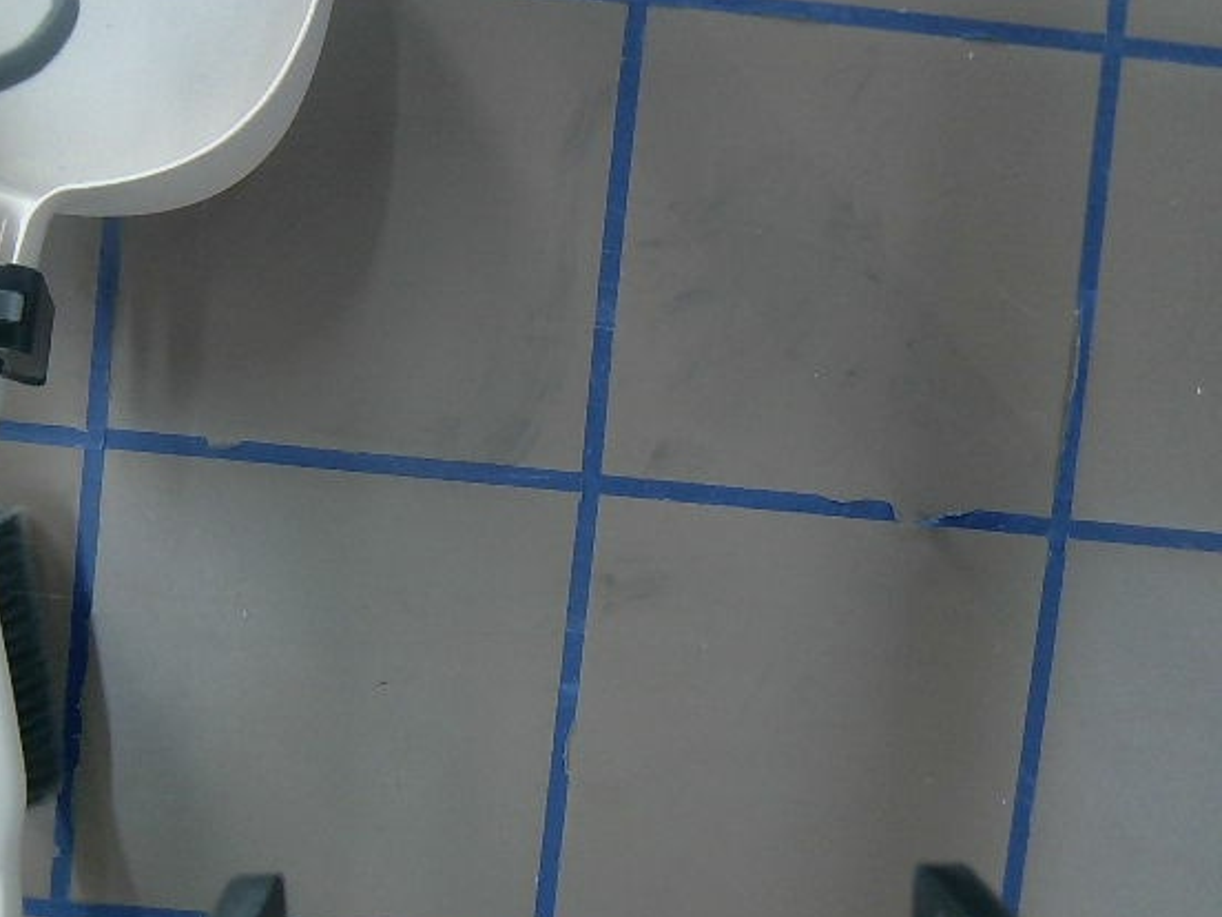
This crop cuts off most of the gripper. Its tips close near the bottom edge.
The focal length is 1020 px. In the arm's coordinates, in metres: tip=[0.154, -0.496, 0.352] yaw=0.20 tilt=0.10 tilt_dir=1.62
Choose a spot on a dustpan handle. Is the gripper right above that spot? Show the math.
Dustpan handle: pixel (5, 231)
Where the gripper would land: (535, 638)
Error right in the picture ≈ -0.228 m
Error up in the picture ≈ 0.186 m
Picture right, in the arm's axes = (cos(yaw), sin(yaw)) = (cos(0.20), sin(0.20)) = (0.980, 0.199)
Picture up, in the arm's axes = (-sin(yaw), cos(yaw)) = (-0.199, 0.980)
Move = error right · picture right + error up · picture up = -0.228 · (0.980, 0.199) + 0.186 · (-0.199, 0.980) = (-0.260, 0.137) m
Target = tip + move = (0.154, -0.496) + (-0.260, 0.137) = (-0.106, -0.359) m
Length of the move = √((-0.260)² + 0.137²) = 0.294 m
Lined up (within 0.02 m)? 0.294 ≥ 0.02, so no
